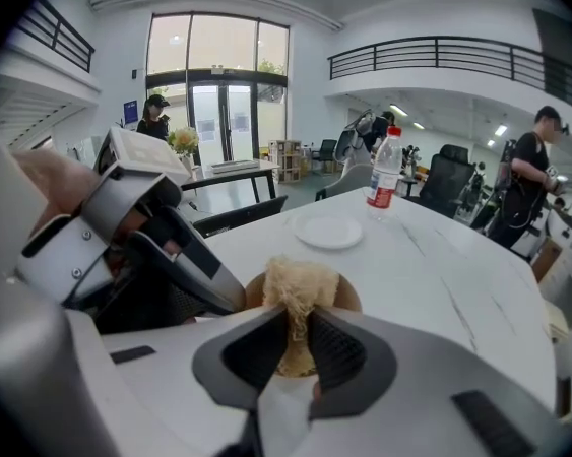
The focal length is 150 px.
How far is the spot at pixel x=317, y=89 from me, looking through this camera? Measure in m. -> around 3.4 m
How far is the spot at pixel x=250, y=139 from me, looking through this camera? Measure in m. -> around 3.7 m
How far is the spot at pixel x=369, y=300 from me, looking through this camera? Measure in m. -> around 0.2 m
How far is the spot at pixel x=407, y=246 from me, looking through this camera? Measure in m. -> around 0.3 m
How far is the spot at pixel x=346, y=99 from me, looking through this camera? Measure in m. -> around 3.9 m
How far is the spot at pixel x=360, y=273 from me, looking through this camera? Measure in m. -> around 0.2 m
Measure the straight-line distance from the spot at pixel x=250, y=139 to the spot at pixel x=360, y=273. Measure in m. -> around 4.3 m
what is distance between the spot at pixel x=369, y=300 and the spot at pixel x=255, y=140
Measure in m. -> around 4.4 m
